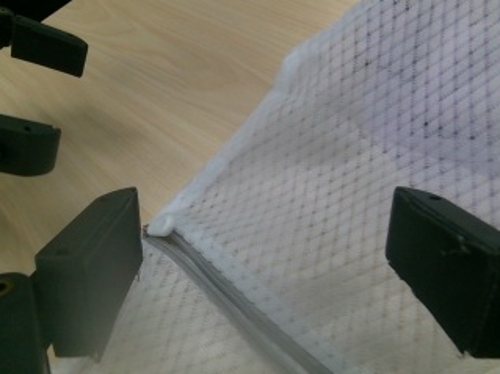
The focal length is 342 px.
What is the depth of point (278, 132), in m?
0.19
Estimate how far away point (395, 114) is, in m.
0.17
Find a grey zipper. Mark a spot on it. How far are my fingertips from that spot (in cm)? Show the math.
Where the fingertips would meet: pixel (260, 205), depth ≈ 11.2 cm
Grey zipper: pixel (231, 293), depth ≈ 16.1 cm
Ahead = object depth - fingertip depth = 16.1 - 11.2 = 4.9 cm
Right of the fingertips ≈ -1.0 cm
Down from the fingertips ≈ 4.4 cm
Distance = √(ahead² + right² + down²) = √(4.9² + (-1.0)² + 4.4²) = 6.7 cm
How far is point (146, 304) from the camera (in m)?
0.17
